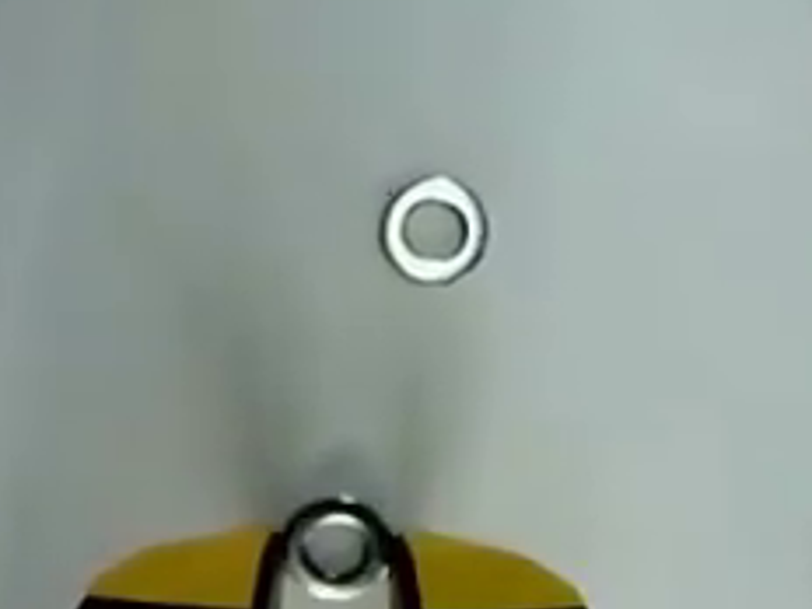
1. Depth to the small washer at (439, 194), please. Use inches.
5.1 in
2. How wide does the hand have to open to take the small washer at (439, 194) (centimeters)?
1.9 cm
